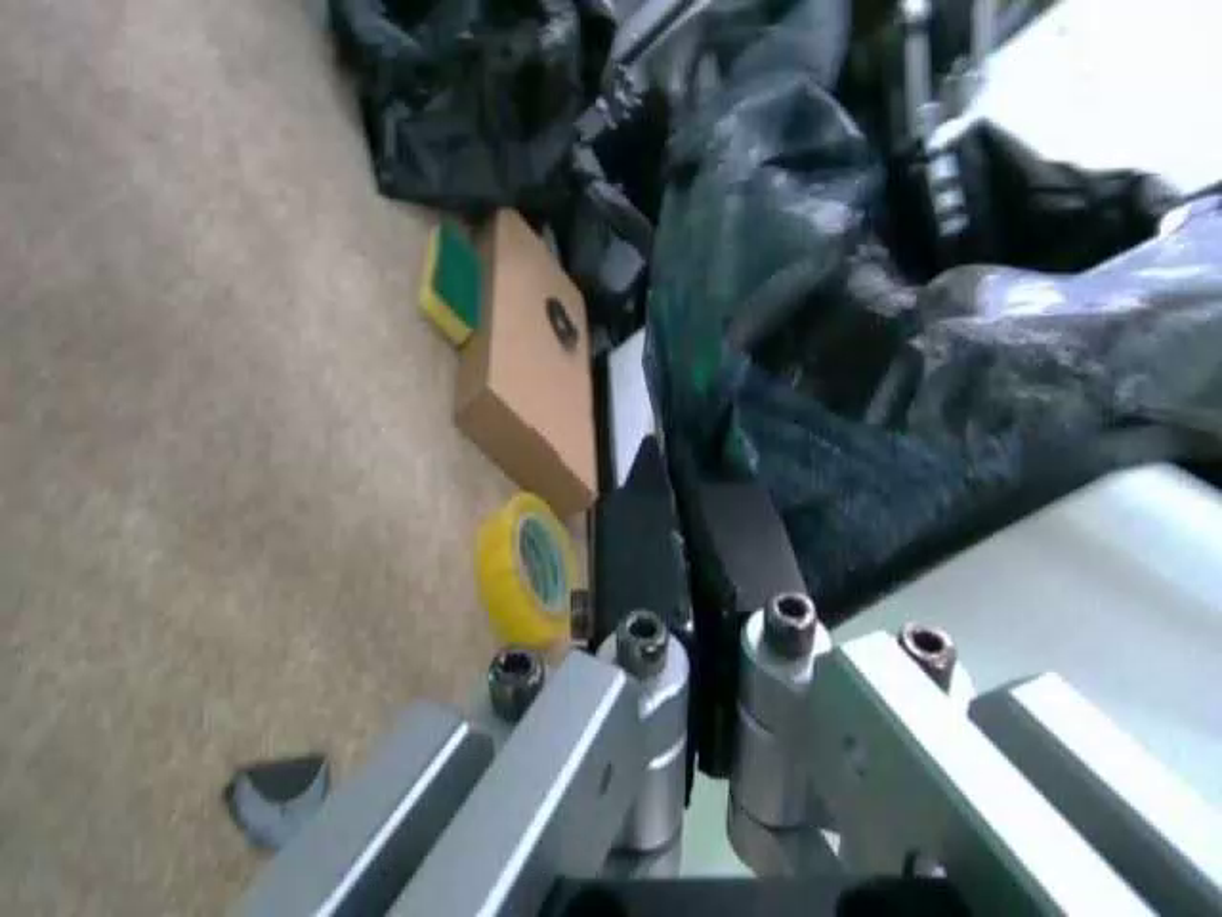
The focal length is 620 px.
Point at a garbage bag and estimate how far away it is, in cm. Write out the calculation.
Location: (468, 85)
Edge pixels: (361, 105), (583, 105)
Span in the image = 583 − 361 = 222 px
Physical span ≈ 29.2 cm
Distance = focal length × physical span / span in the image = 620 × 29.2 / 222 = 81.5 cm
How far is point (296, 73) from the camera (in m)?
0.638
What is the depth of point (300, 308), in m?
0.541
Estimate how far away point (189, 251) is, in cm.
46.6
